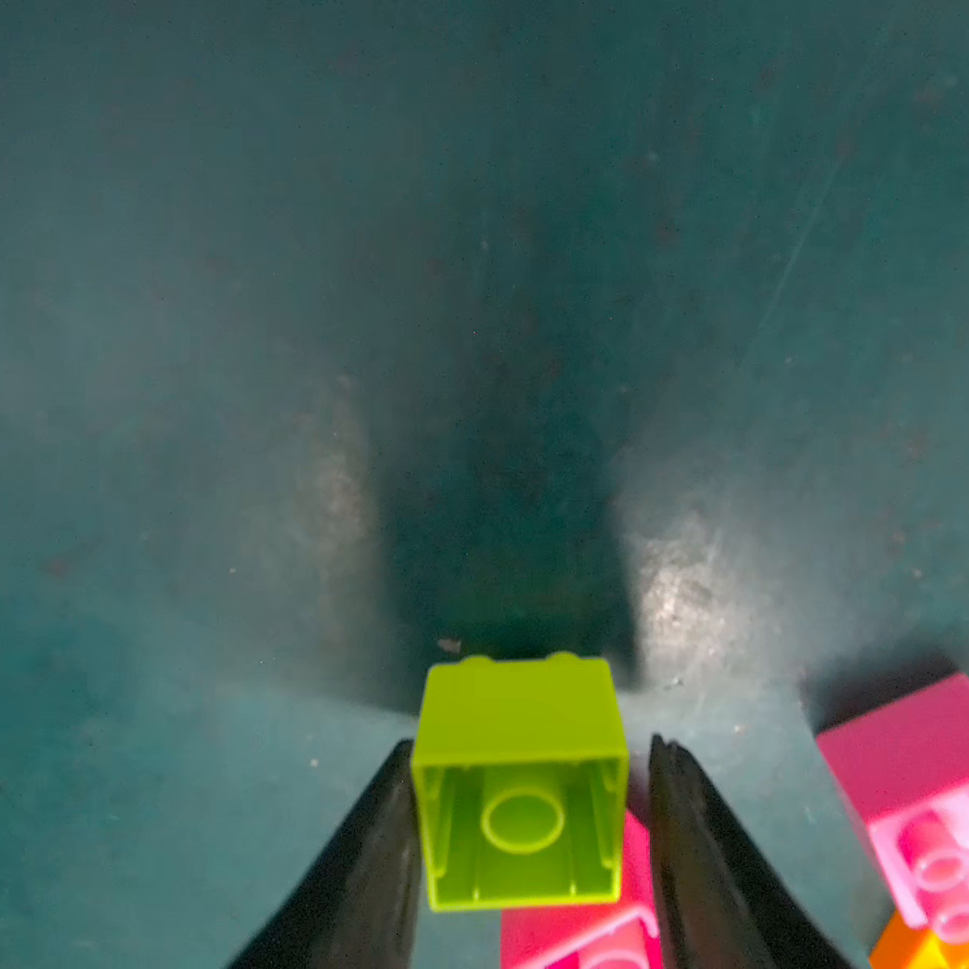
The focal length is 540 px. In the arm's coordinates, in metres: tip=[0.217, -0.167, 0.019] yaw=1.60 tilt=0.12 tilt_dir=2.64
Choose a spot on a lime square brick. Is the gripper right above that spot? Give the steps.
Lime square brick: pixel (522, 741)
Spot straight below the gripper: (543, 776)
Offset right in the picture ~ -0.003 m
Offset up in the picture ~ 0.020 m
Picture right, in the arm's axes = (cos(yaw), sin(yaw)) = (cos(1.60), sin(1.60)) = (-0.029, 1.000)
Picture up, in the arm's axes = (-sin(yaw), cos(yaw)) = (-1.000, -0.029)
Move = offset right * picture right + offset up * picture up = -0.003 * (-0.029, 1.000) + 0.020 * (-1.000, -0.029) = (-0.020, -0.004) m
Target = tip + move = (0.217, -0.167) + (-0.020, -0.004) = (0.197, -0.171) m
Length of the move = sqrt((-0.020)**2 + (-0.004)**2) = 0.02040 m
Lined up (within 0.02 m)? 0.02040 >= 0.02, so no
